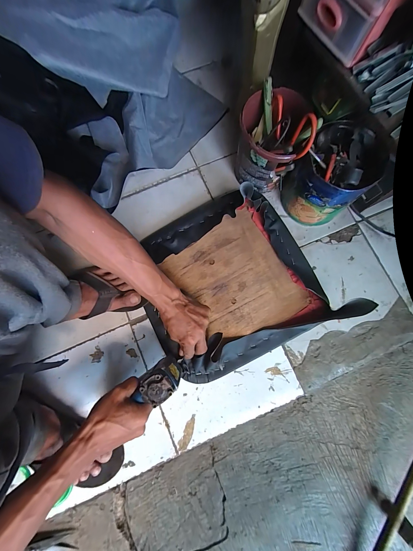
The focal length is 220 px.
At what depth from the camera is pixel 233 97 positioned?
0.584 m

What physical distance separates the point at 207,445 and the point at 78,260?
19.72 inches

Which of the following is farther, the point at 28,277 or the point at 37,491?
the point at 37,491

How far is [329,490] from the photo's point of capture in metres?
0.451

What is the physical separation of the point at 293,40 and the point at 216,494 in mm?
992

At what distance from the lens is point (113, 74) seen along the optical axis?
518 mm

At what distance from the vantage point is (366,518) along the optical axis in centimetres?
44.0

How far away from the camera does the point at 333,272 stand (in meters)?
0.530

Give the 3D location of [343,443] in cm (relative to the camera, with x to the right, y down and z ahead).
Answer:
(29.1, 35.7, 47.1)

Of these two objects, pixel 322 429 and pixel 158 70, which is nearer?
pixel 322 429

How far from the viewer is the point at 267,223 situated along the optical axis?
20.00 inches

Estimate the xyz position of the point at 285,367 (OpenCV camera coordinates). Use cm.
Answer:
(17.3, 20.2, 48.8)

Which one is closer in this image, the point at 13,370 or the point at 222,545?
the point at 13,370

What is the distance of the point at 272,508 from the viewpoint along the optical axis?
1.466ft

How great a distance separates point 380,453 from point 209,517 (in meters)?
0.378

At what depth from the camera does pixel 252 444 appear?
474 mm

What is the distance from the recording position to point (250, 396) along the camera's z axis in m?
0.478

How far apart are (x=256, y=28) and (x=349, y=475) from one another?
85.9 cm

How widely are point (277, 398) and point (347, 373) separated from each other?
17.2cm

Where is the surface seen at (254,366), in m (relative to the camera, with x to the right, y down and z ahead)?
(0.105, 0.199, 0.487)

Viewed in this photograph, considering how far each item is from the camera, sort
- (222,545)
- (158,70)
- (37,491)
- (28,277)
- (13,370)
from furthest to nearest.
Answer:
(158,70), (222,545), (13,370), (37,491), (28,277)

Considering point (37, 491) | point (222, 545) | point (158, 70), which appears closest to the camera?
point (37, 491)

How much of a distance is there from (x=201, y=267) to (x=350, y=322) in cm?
36.2
